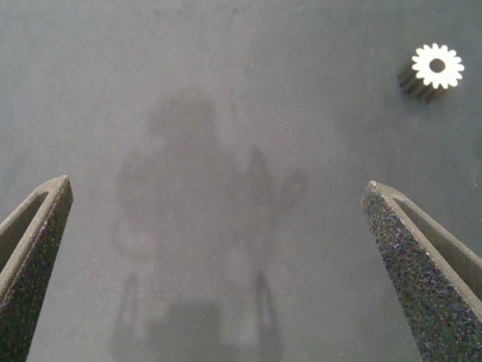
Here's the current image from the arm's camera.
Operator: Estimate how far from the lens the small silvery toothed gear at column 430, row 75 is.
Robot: 321 mm
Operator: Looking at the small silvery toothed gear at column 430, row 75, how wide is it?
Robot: 42 mm
